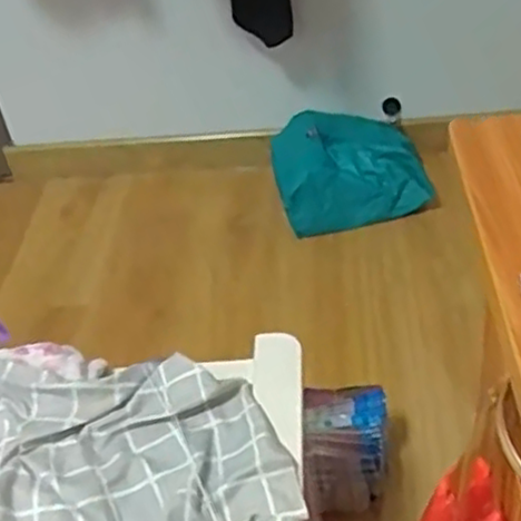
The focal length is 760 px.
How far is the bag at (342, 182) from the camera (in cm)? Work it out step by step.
Edge pixels: (273, 176), (428, 177)
Real span ≈ 34.3 cm
Span in the image = √((428 - 273)² + (177 - 176)²) = 155 px
Depth = focal length · real span / span in the image = 760 · 34.3 / 155 = 168.2 cm
